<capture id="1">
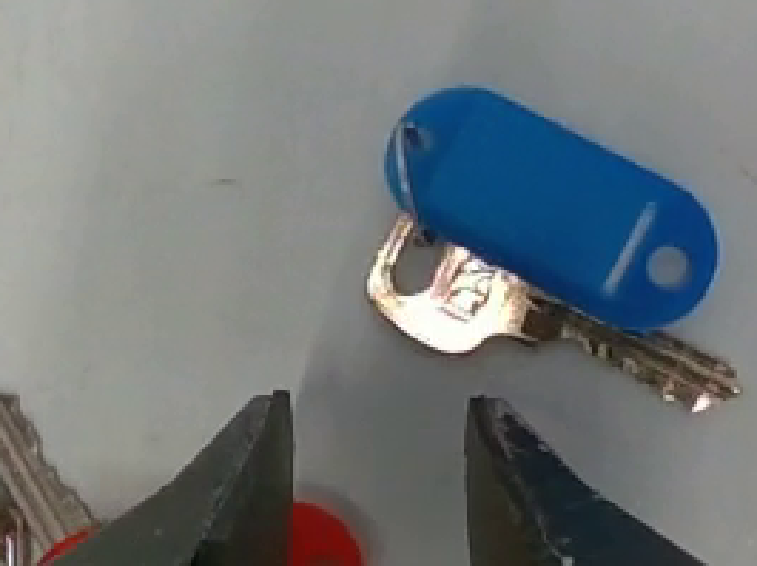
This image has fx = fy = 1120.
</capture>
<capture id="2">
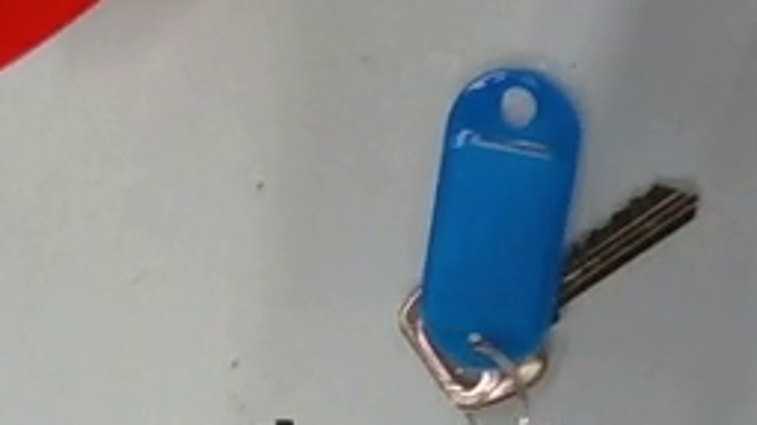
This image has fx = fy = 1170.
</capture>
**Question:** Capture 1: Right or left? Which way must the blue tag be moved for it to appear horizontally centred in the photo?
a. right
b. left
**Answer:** b. left

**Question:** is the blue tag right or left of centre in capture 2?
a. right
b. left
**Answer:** a. right

